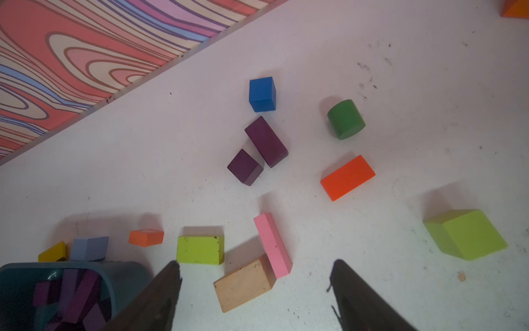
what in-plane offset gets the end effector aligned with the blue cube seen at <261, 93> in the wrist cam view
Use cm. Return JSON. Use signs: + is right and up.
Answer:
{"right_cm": 0.6, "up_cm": 5.8}
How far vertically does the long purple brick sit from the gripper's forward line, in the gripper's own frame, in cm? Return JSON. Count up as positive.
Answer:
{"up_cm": 0.7}
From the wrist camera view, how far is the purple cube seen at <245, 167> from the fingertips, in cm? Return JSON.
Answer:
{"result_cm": 13.8}
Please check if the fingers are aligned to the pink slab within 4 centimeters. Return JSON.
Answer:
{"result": false}
